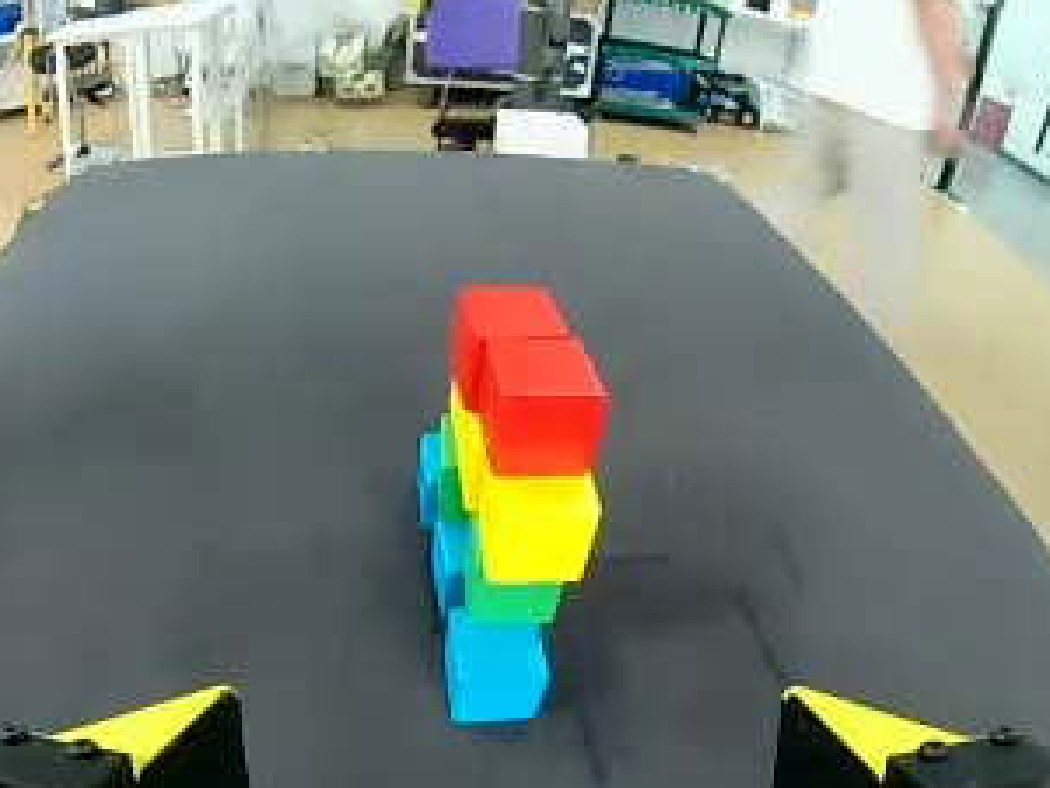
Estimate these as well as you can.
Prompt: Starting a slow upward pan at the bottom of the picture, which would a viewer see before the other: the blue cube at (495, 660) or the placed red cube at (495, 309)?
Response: The blue cube

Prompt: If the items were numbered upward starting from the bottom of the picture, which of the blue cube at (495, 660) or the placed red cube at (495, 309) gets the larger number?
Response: The placed red cube

